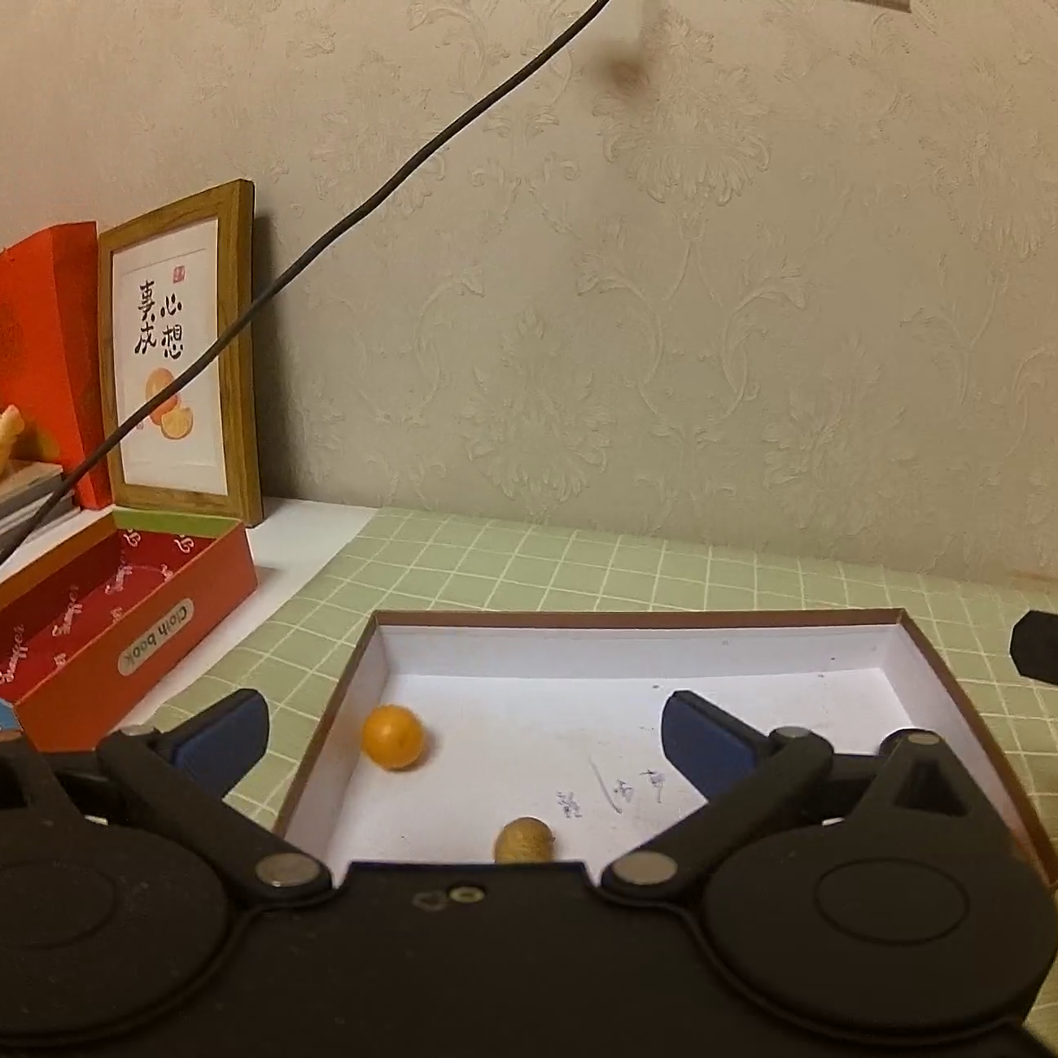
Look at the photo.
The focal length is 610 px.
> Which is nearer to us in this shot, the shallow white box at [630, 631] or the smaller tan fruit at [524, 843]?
The closer one is the smaller tan fruit.
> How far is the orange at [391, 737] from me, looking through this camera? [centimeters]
The depth is 28.8 centimeters.
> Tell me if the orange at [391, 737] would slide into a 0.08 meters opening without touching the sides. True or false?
True
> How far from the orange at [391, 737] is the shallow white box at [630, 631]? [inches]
It's about 5.6 inches.
